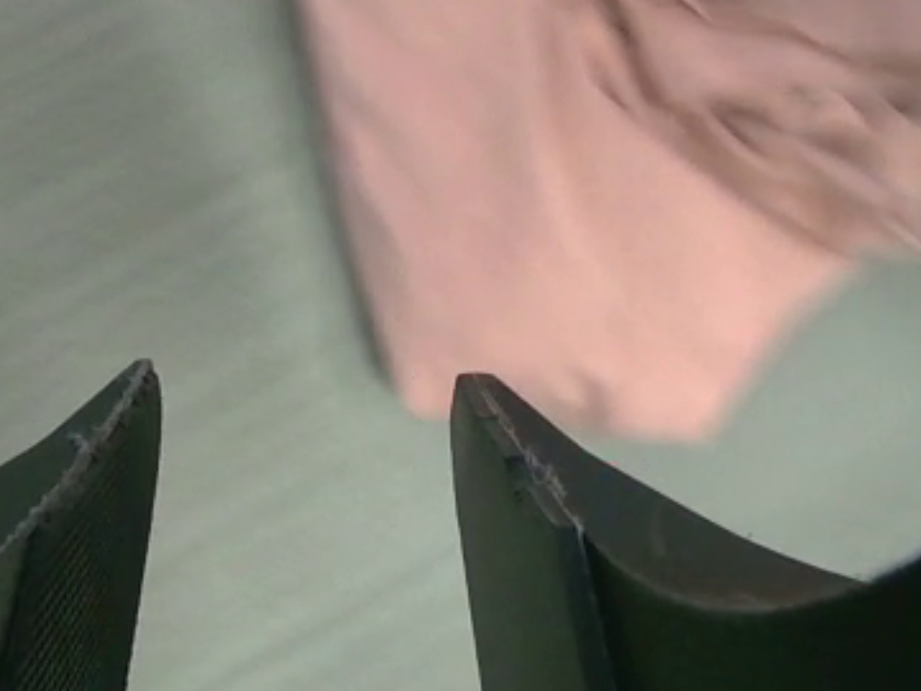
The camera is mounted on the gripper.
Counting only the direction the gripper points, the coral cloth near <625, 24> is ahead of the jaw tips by 17.8cm.
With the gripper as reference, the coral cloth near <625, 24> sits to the right.
